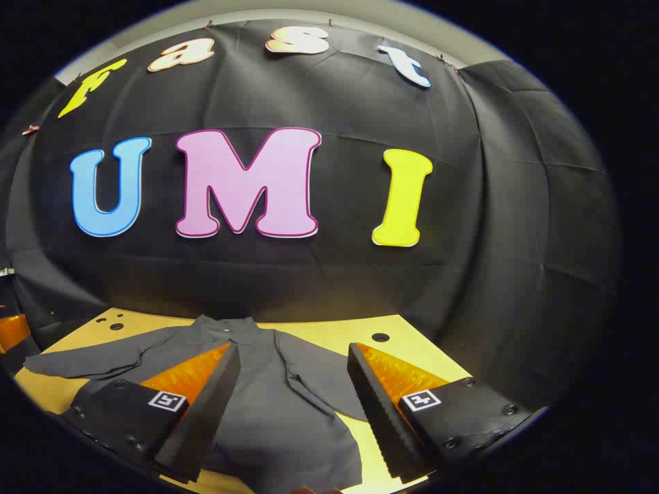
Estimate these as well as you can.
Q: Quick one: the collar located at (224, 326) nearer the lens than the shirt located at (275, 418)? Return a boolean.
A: false
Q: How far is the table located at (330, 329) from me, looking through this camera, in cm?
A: Somewhere near 64.1 centimetres.
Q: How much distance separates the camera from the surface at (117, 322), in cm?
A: It's 43.4 centimetres away.
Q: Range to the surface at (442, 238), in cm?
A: Around 71.0 centimetres.
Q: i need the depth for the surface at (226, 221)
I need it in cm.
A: About 50.1 centimetres from the camera.
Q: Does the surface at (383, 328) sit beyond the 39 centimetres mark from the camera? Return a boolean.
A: true
